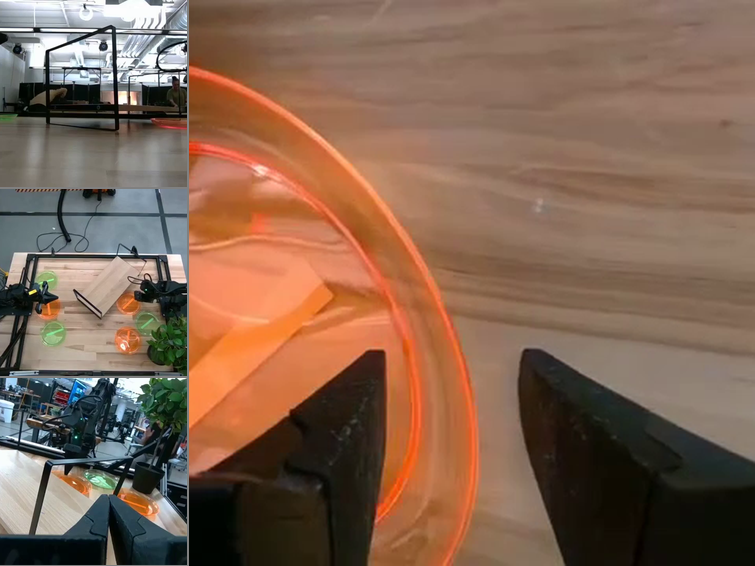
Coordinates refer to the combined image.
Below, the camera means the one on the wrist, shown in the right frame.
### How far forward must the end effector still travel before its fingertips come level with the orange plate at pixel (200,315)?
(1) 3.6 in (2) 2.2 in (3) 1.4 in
3

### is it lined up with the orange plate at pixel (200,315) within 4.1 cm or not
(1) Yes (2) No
2

